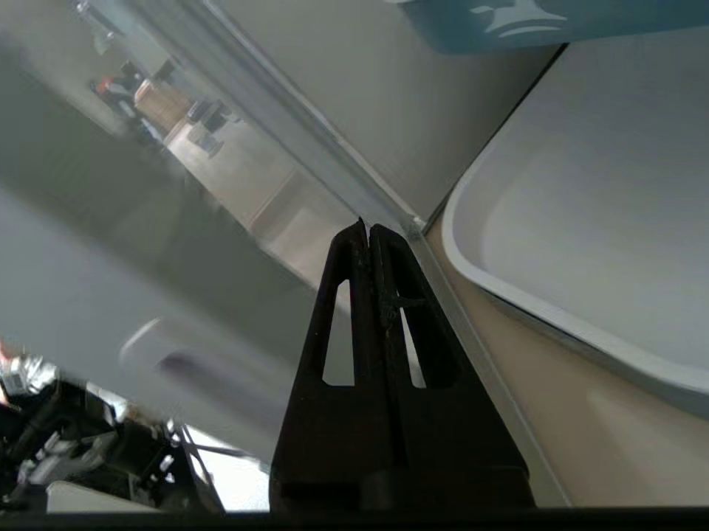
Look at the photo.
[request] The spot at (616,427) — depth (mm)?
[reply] That's 329 millimeters.
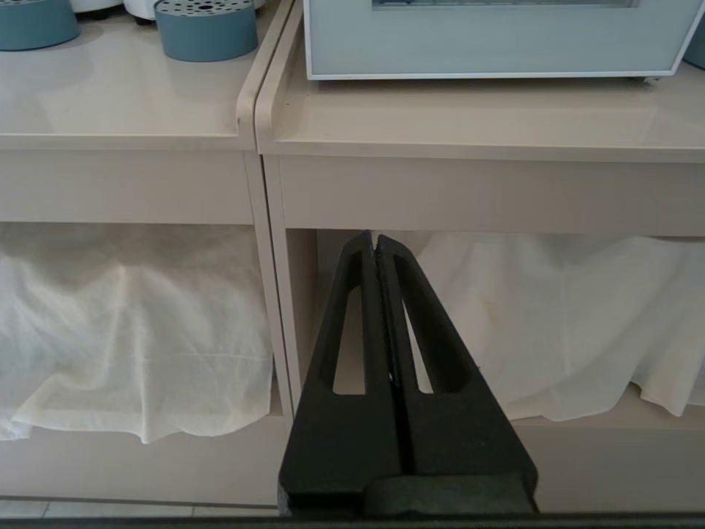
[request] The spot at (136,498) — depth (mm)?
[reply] That's 985 millimeters.
